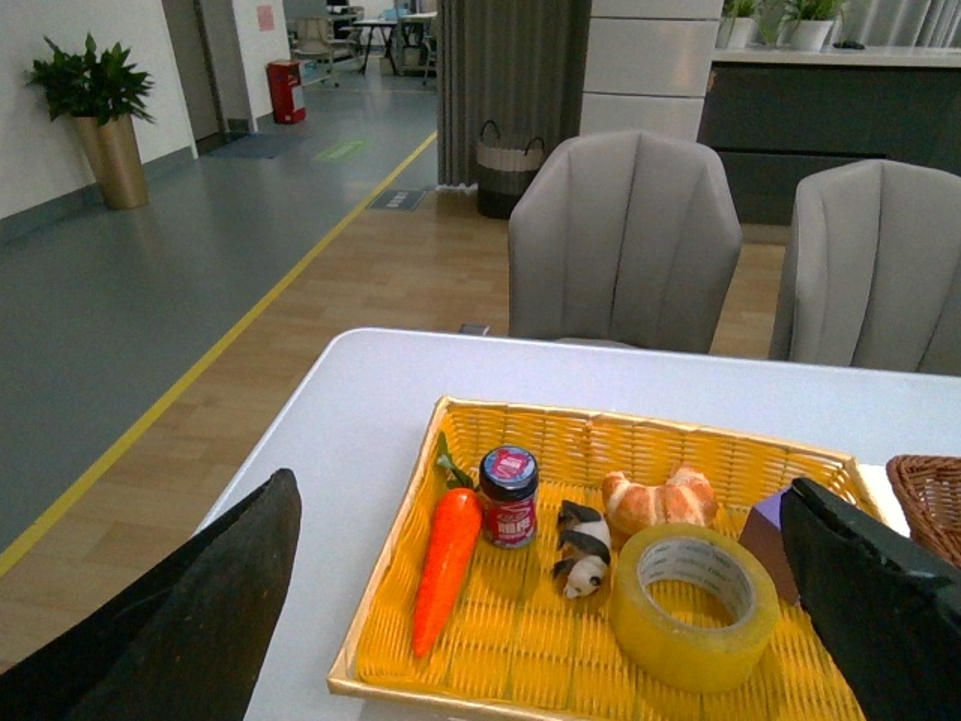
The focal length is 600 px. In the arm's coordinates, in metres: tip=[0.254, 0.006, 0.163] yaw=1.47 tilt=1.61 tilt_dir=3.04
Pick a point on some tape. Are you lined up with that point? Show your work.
Tape: at (694, 604)
Spot straight below the gripper: below the picture
Error right in the picture ≈ 0.170 m
Error up in the picture ≈ 0.245 m
Picture right, in the arm's axes = (cos(yaw), sin(yaw)) = (cos(1.47), sin(1.47)) = (0.101, 0.995)
Picture up, in the arm's axes = (-sin(yaw), cos(yaw)) = (-0.995, 0.101)
Move = error right · picture right + error up · picture up = 0.170 · (0.101, 0.995) + 0.245 · (-0.995, 0.101) = (-0.227, 0.194) m
Target = tip + move = (0.254, 0.006) + (-0.227, 0.194) = (0.027, 0.200) m
Length of the move = √((-0.227)² + 0.194²) = 0.299 m
Lined up (within 0.02 m)? 0.299 ≥ 0.02, so no
